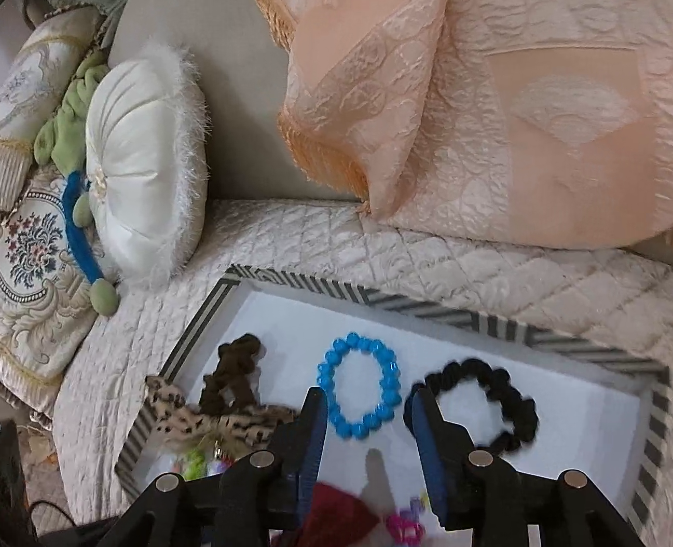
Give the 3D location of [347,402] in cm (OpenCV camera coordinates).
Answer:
(0.6, 8.0, 18.7)

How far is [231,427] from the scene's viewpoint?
7.34 inches

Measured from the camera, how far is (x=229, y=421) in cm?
19.3

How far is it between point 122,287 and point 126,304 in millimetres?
93

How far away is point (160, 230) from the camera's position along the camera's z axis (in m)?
0.359

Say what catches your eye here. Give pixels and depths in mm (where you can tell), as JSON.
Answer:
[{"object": "blue bracelet", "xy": [359, 385]}, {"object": "white round cushion", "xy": [149, 172], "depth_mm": 321}, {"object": "peach cushion", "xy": [518, 105], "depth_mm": 154}, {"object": "black scrunchie", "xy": [486, 400], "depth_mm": 149}]

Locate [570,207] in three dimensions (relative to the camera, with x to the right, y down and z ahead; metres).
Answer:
(0.145, -0.047, 0.160)

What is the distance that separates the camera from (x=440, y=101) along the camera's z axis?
0.642 ft

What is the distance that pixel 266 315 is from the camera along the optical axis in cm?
27.3

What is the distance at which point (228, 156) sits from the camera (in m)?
0.435

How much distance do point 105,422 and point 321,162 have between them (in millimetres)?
397

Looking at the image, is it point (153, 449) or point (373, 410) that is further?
point (153, 449)

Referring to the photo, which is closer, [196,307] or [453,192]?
[453,192]

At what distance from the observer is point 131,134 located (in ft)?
1.015

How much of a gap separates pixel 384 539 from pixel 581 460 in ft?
0.366

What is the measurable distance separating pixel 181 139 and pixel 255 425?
12.56 inches

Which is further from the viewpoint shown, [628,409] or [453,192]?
[453,192]

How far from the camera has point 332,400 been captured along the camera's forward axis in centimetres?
19.0
